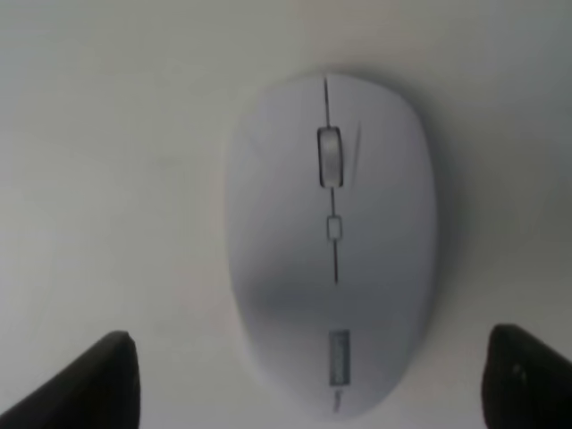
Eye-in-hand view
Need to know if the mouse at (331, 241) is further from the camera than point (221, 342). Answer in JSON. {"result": false}
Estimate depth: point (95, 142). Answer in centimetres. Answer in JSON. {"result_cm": 16.6}
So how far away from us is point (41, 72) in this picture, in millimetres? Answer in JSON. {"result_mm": 162}
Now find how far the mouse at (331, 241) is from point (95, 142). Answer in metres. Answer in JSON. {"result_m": 0.079}
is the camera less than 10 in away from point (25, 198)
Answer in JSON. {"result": true}
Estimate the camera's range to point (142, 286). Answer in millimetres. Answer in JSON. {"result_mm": 174}
